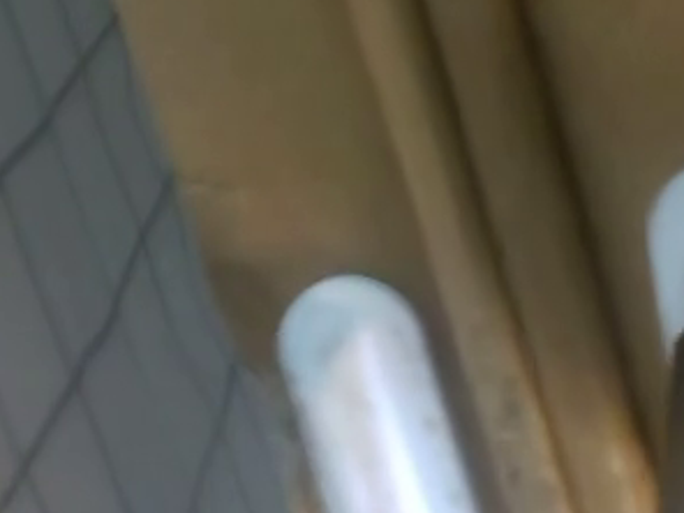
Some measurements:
(1) Estimate the camera's range to the surface at x=574, y=239. In cm, please. Tell me briefly.
Solution: The surface at x=574, y=239 sits 13.7 cm from the camera.
(2) Find the distance between the surface at x=657, y=167 and the camera. In cm, please. Use a full sentence.
Solution: From the viewpoint of this photo, the surface at x=657, y=167 is 13.2 cm away.
(3) I'm wondering how far the surface at x=347, y=188 is from the surface at x=657, y=167. In cm, please. Use a full sentence.
Solution: A straight line from the surface at x=657, y=167 to the surface at x=347, y=188 would be 3.2 cm long.
(4) Depth estimate for the surface at x=560, y=454, please. In cm, please. Tell me briefly.
Solution: The depth at the surface at x=560, y=454 is 14.4 cm.
(5) Calculate the distance from the surface at x=278, y=132 to the surface at x=426, y=12. In cm, please. Use a full sentence.
Solution: Between the surface at x=278, y=132 and the surface at x=426, y=12, the distance is 2.2 cm.
(6) What is the depth value of the surface at x=347, y=188? In cm, please. Use a full sentence.
Solution: In camera coordinates, the surface at x=347, y=188 has a depth of 14.5 cm.
(7) Looking at this photo, what's the depth of the surface at x=426, y=12? In cm, please. Use a full sentence.
Solution: From the lens, the surface at x=426, y=12 is about 13.4 cm away.
